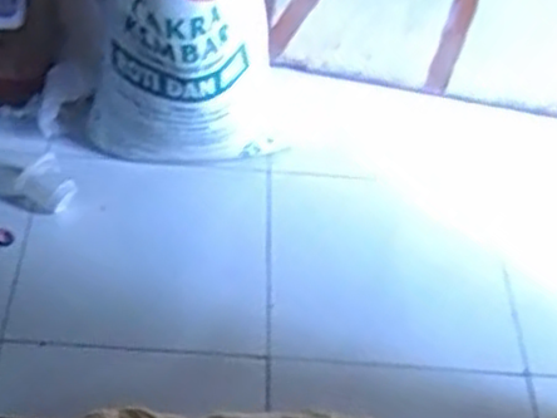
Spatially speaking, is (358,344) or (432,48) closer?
(358,344)

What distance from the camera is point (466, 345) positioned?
149.2cm

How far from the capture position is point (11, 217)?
4.759 feet

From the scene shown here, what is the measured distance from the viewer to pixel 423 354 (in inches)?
60.72

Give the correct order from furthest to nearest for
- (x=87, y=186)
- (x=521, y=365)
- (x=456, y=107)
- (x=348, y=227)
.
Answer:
(x=456, y=107), (x=348, y=227), (x=87, y=186), (x=521, y=365)

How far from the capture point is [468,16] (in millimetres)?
1823

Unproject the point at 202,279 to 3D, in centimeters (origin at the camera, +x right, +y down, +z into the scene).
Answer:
(-12.8, 11.9, 149.5)

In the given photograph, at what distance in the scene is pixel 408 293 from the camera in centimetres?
163.6

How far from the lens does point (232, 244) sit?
150.1 centimetres

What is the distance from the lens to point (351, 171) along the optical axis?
1.74 metres

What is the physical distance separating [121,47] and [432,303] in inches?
27.69

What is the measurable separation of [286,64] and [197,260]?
50.5cm

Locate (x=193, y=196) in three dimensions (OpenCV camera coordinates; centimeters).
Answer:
(-14.7, -2.2, 153.6)

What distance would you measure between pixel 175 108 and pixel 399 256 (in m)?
0.51

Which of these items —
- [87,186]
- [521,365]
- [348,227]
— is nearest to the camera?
[521,365]

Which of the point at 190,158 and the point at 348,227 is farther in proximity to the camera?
the point at 348,227

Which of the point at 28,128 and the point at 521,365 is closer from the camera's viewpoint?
the point at 521,365

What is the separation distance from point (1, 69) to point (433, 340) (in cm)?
89.8

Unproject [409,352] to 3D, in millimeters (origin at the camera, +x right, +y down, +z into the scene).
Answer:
(231, 253, 1572)

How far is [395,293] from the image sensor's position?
5.413 ft

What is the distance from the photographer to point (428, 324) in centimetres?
157.3

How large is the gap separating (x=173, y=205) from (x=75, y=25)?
42.9cm

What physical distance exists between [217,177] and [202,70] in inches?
8.02
